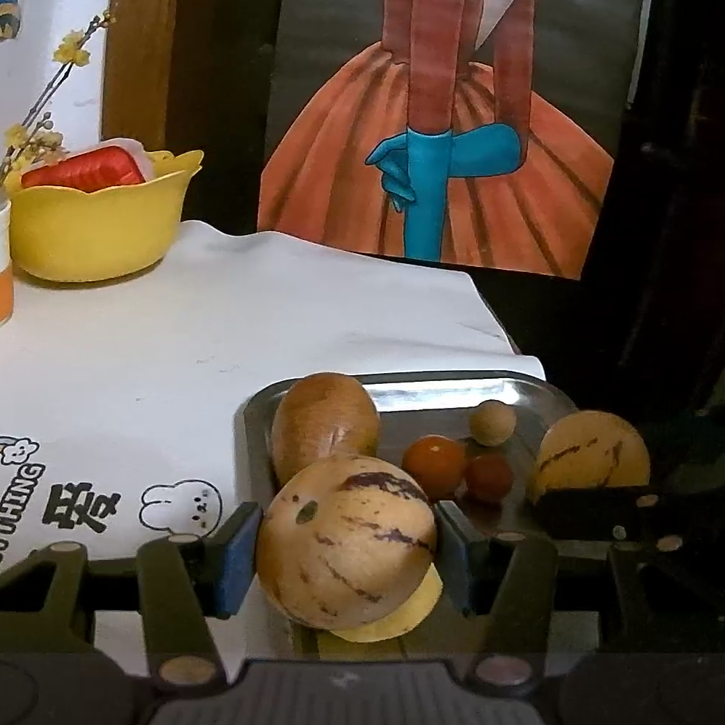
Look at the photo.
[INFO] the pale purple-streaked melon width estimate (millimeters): 45
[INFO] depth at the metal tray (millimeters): 337
